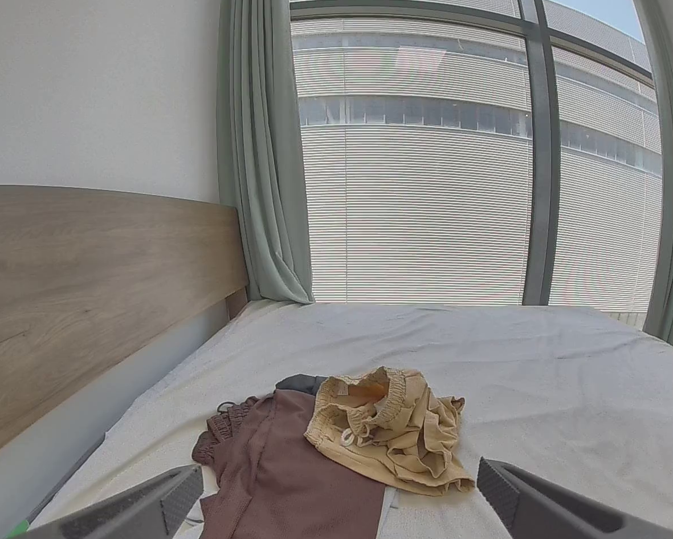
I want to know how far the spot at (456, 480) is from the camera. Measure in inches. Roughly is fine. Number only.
14
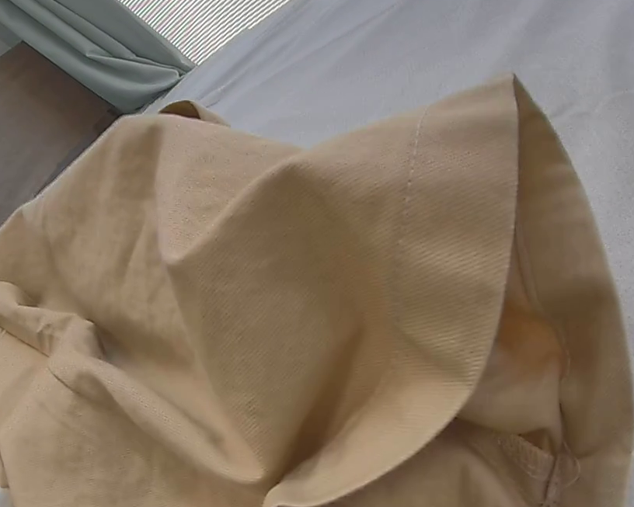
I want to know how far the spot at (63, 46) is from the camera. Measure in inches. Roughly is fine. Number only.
41
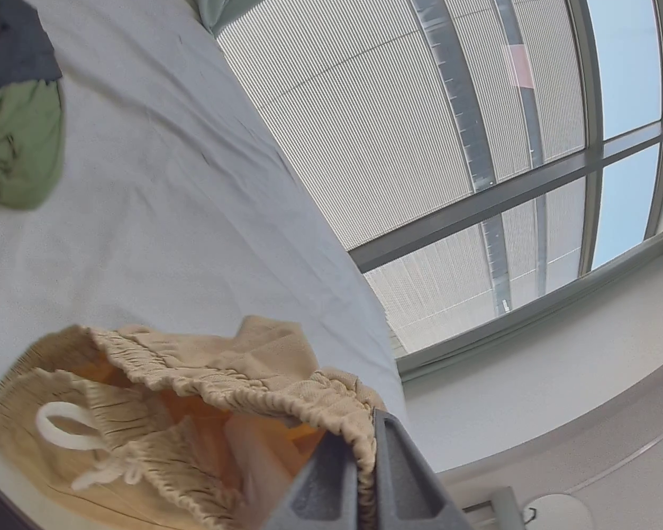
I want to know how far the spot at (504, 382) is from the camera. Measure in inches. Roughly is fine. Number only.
64
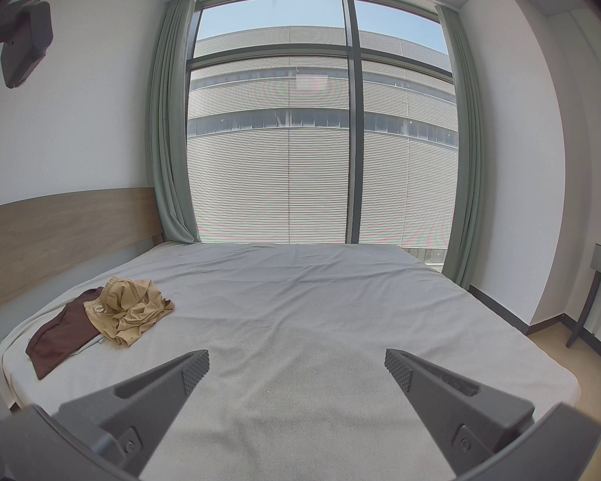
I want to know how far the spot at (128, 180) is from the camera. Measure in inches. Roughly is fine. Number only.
43
